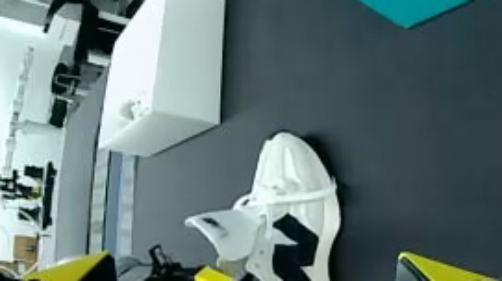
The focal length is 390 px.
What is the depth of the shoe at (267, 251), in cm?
45.8
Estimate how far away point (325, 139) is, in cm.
50.2
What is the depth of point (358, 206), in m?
0.435
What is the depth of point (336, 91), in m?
0.502
